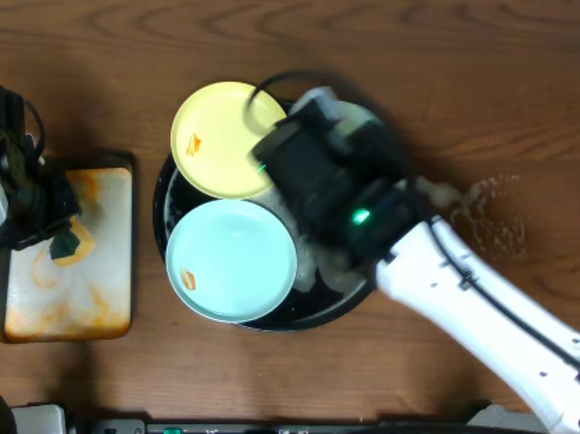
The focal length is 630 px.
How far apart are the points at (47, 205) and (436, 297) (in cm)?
43.4
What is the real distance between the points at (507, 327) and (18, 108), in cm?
50.7
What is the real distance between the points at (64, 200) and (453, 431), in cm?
50.2
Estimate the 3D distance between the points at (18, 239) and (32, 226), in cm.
2.4
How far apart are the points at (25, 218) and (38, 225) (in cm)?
3.5
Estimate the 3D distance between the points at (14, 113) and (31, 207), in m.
0.101
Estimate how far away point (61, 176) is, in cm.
73.8
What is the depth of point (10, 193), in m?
0.590
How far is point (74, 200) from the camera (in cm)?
72.8
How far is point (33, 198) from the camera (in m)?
0.680
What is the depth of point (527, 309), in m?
0.453
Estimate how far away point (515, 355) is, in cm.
43.9
